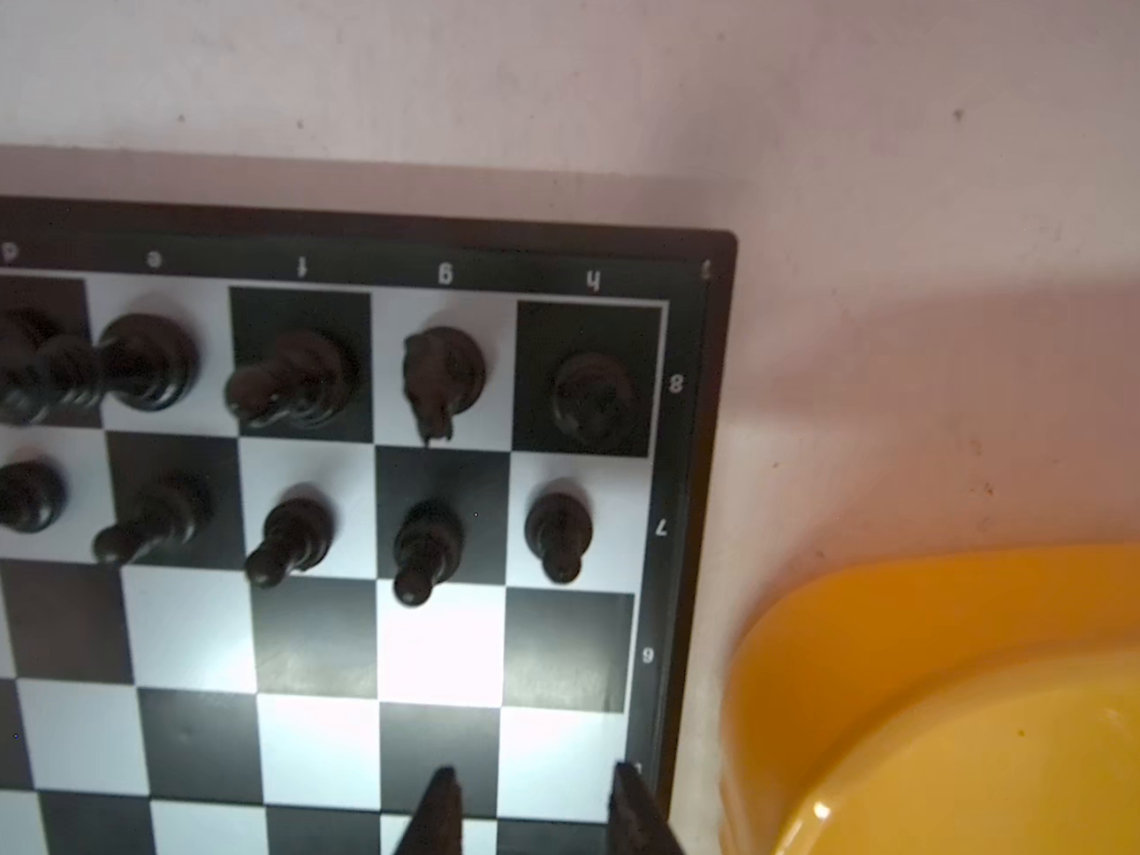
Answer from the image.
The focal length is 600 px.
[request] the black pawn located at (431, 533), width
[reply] approx. 0.015 meters
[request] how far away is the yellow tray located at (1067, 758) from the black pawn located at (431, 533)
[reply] approx. 0.186 meters
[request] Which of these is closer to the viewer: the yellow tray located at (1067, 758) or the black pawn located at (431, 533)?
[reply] the black pawn
